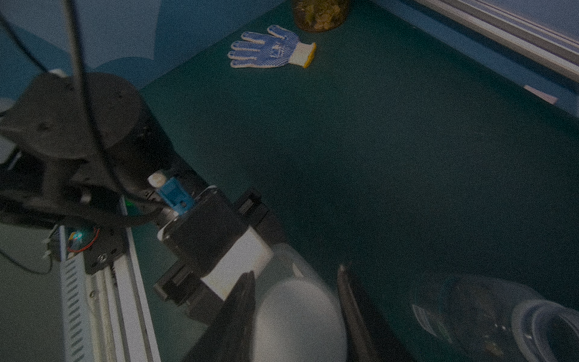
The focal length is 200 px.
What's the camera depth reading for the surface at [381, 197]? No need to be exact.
33 centimetres.

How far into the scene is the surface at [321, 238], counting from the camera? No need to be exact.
32 centimetres.

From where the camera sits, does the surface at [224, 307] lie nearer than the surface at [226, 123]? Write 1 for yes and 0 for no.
1

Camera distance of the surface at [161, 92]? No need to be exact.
53 centimetres.

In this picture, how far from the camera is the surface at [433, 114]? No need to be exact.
38 centimetres.

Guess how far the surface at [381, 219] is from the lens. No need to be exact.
32 centimetres.

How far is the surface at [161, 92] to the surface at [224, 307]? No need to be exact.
60 centimetres.

